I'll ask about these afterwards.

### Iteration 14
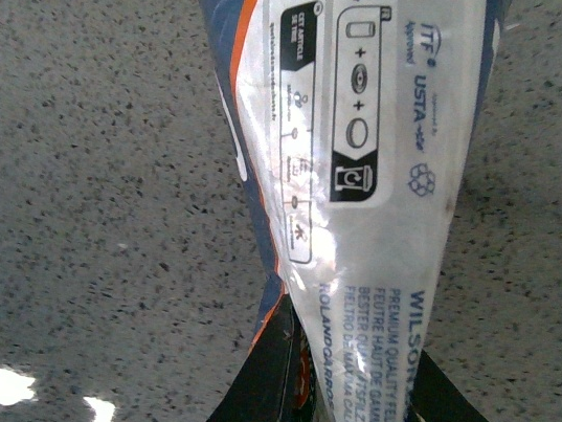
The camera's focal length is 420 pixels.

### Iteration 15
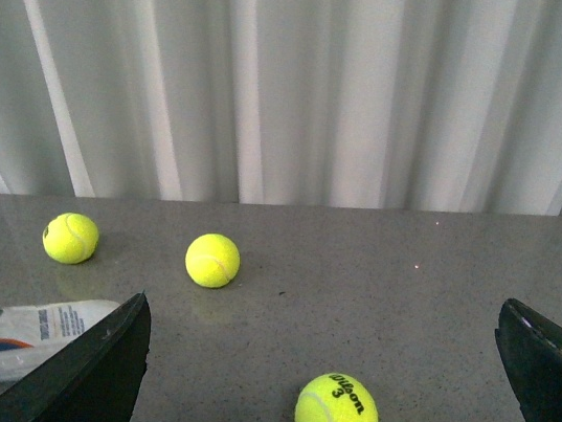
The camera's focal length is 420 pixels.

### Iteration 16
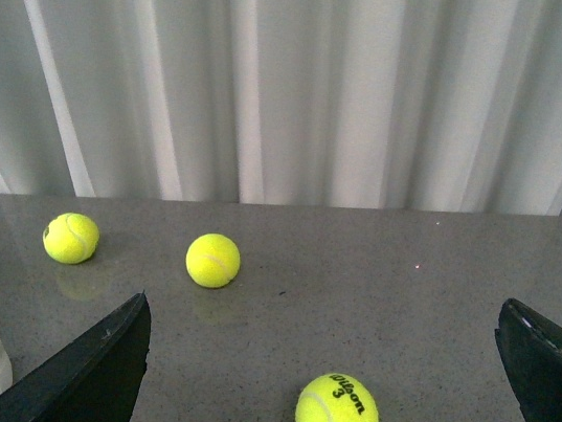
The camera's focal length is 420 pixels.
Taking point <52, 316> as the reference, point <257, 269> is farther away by 8.0 cm.
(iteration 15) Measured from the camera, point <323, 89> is 64.5 cm away.
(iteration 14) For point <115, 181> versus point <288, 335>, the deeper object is point <115, 181>.
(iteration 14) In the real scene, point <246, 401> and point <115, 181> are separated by 12.4 cm, point to point.
